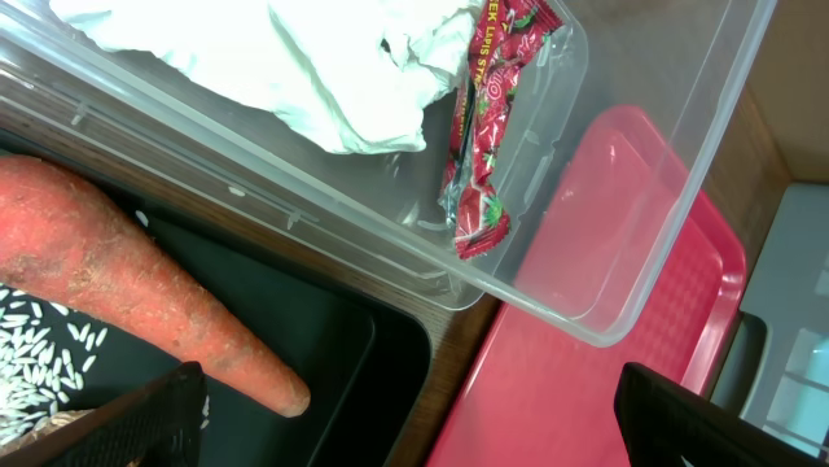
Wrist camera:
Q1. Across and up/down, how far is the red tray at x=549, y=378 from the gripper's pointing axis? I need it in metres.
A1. 0.098 metres right, 0.154 metres down

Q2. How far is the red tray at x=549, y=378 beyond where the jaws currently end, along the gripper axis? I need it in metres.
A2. about 0.156 metres

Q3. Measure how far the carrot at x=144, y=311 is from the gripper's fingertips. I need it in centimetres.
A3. about 10.1 centimetres

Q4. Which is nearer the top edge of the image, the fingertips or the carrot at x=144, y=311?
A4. the carrot at x=144, y=311

